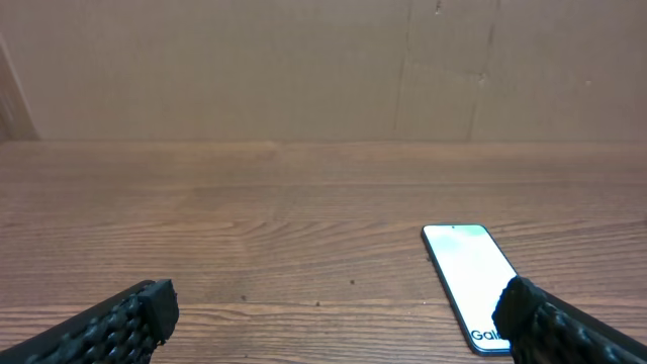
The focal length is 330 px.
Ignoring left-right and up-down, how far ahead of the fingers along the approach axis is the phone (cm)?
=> 18.2 cm.
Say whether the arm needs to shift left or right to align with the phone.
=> Right.
